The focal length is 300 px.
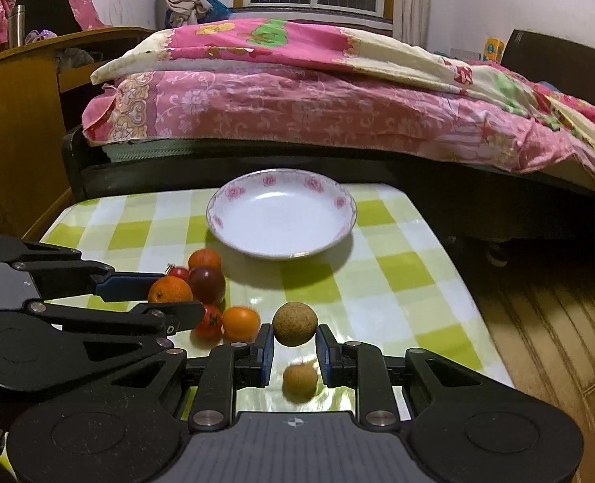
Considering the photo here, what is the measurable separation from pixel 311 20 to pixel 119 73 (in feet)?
8.35

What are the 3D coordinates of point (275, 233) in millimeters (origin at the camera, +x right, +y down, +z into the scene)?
(-27, -9, 357)

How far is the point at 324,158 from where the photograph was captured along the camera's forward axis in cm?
42.7

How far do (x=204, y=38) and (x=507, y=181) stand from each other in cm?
62.9

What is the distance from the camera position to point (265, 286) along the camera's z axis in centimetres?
30.1

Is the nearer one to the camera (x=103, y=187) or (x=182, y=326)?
(x=182, y=326)

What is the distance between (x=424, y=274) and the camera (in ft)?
1.03

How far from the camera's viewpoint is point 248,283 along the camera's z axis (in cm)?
30.4

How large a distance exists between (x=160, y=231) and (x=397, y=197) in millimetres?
345

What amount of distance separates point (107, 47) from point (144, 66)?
0.87 meters

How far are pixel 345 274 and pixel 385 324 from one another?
2.91 inches

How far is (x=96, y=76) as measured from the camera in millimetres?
367

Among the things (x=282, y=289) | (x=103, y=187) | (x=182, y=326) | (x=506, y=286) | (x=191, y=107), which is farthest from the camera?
(x=506, y=286)

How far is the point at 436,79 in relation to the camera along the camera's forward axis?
422mm

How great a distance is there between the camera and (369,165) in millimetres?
438

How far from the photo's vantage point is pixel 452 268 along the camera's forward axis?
1.055ft

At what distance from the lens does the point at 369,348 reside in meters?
0.10

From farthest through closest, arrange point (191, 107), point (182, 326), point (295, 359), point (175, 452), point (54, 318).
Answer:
point (191, 107) > point (295, 359) > point (182, 326) > point (54, 318) > point (175, 452)

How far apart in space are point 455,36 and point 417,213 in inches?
116.19

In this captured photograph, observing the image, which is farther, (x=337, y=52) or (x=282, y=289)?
(x=337, y=52)

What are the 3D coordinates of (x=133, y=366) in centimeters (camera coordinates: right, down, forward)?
(-4.9, 3.7, 7.2)

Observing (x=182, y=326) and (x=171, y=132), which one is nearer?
(x=182, y=326)

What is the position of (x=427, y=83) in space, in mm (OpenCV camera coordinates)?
(215, -267, 407)
